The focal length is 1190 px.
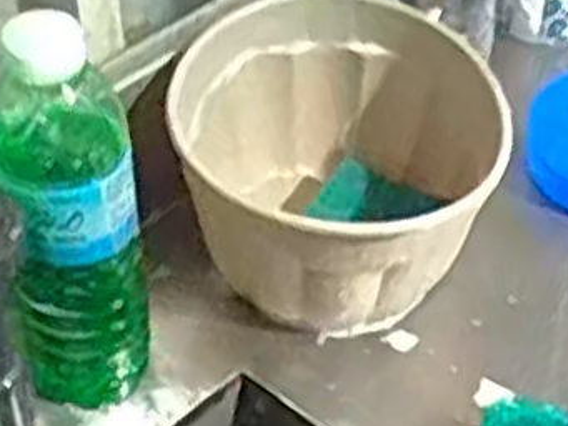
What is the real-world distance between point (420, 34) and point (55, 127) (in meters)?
0.241

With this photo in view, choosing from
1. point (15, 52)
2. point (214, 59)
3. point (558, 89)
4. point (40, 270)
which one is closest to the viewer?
point (15, 52)

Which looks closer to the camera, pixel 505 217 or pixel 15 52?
pixel 15 52

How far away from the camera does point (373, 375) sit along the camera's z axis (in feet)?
2.019

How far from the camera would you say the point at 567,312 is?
64.1cm

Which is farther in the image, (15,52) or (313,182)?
(313,182)

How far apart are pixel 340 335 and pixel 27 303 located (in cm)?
16.9

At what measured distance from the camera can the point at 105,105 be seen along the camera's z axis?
503 millimetres

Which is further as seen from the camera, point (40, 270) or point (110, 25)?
point (110, 25)

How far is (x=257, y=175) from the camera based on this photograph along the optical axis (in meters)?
0.701

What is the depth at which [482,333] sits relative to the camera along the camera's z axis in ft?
2.074

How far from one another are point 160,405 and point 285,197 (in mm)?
150

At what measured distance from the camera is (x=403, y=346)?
62.8 cm

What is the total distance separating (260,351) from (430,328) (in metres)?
0.093

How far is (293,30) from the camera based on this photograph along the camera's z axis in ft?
2.183

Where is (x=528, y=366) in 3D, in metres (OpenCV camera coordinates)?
(0.128, 0.080, 0.617)

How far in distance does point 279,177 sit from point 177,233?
2.65 inches

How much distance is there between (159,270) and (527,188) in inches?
8.59

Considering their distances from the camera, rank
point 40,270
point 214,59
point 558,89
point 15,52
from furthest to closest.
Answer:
point 558,89
point 214,59
point 40,270
point 15,52

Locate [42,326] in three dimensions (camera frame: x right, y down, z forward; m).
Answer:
(-0.112, 0.053, 0.557)

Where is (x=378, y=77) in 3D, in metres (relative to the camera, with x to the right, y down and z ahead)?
(0.054, -0.077, 0.682)

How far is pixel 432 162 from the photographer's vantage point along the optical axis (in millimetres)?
708

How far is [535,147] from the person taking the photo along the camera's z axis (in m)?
0.700
